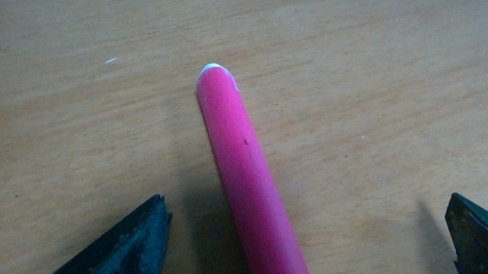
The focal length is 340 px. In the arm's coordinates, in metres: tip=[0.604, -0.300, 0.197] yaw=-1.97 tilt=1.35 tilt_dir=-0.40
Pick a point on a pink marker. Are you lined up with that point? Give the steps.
Pink marker: at (255, 207)
Where the gripper would land if lowered straight down: (297, 229)
Error right in the image ~ -0.014 m
Error up in the image ~ -0.001 m
Image right, in the arm's axes = (cos(yaw), sin(yaw)) = (cos(-1.97), sin(-1.97)) = (-0.389, -0.921)
Image up, in the arm's axes = (-sin(yaw), cos(yaw)) = (0.921, -0.389)
Move = error right * image right + error up * image up = -0.014 * (-0.389, -0.921) + (-0.001) * (0.921, -0.389) = (0.005, 0.013) m
Target = tip + move = (0.604, -0.300) + (0.005, 0.013) = (0.609, -0.287) m
Length of the move = sqrt(0.005**2 + 0.013**2) = 0.014 m
Lined up (within 0.02 m)? 0.014 < 0.02, so yes
